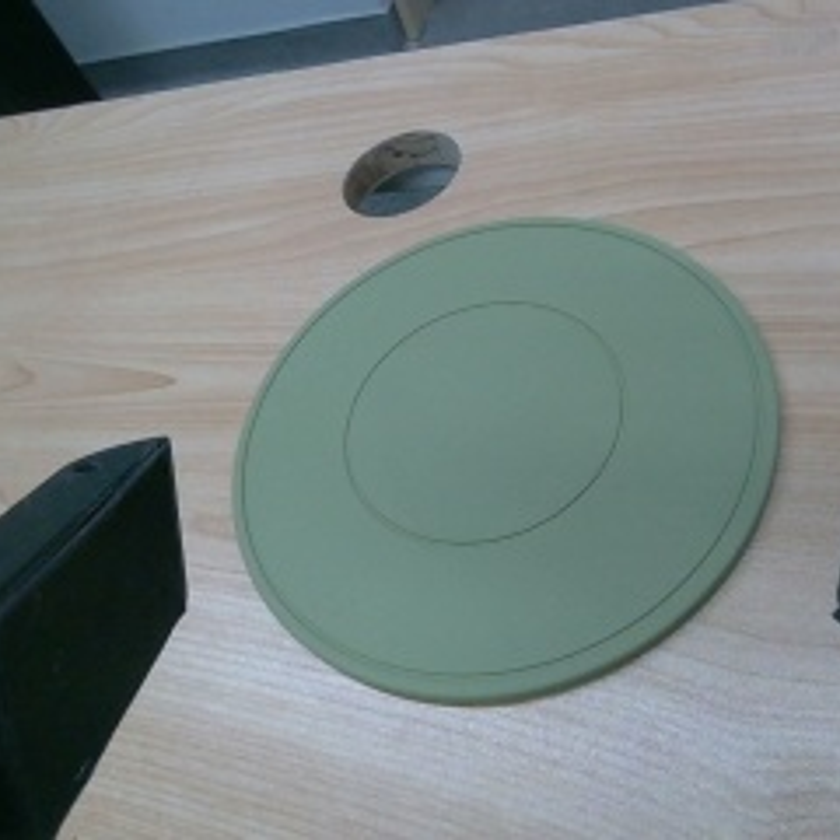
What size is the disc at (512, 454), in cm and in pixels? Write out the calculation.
Actual span ≈ 15.3 cm
Edges: (316, 651), (697, 270)
Span in pixels = √((697 - 316)² + (651 - 270)²) = 539 px
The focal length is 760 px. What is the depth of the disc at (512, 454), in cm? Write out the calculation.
Distance = focal length × actual span / span in pixels = 760 × 15.3 / 539 = 21.6 cm
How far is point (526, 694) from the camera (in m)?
0.18
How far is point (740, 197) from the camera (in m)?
0.24
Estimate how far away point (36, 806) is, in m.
0.06
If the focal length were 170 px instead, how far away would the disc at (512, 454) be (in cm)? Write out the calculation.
Distance = focal length × actual span / span in pixels = 170 × 15.3 / 539 = 4.8 cm
